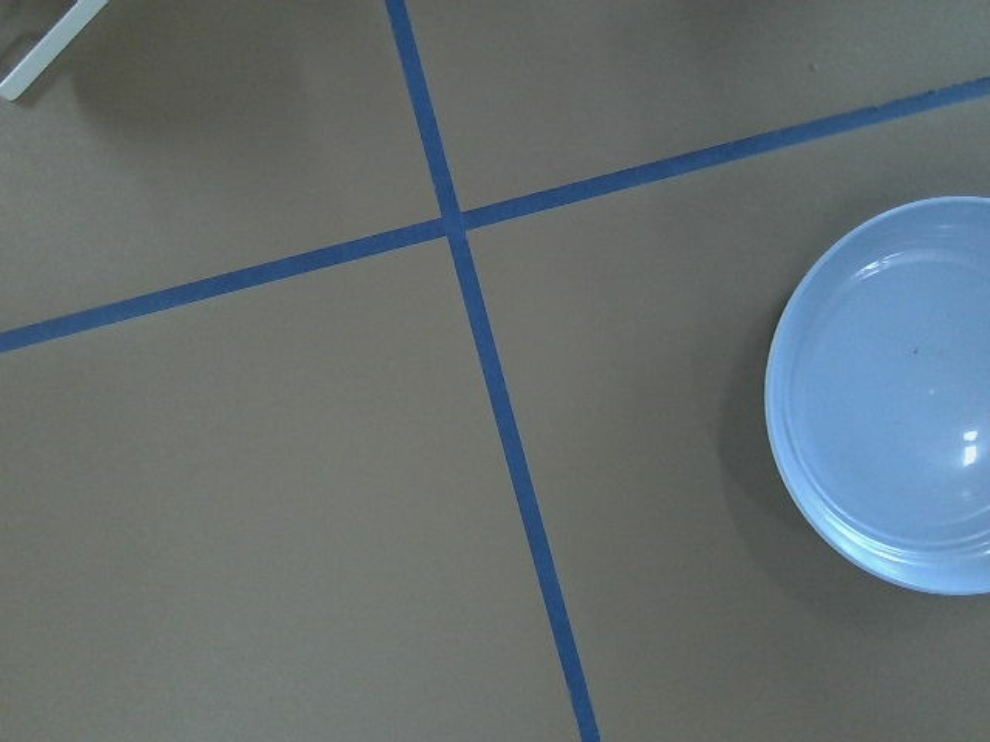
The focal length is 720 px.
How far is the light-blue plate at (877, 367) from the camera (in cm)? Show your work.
Physical size ≈ 17.7 cm
Edge pixels: (877, 217), (877, 575)
Size in the image = 575 - 217 = 358 px
Distance = focal length × physical size / size in the image = 720 × 17.7 / 358 = 35.6 cm
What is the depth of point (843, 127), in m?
0.378
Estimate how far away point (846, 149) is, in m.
0.379
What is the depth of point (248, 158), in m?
0.368
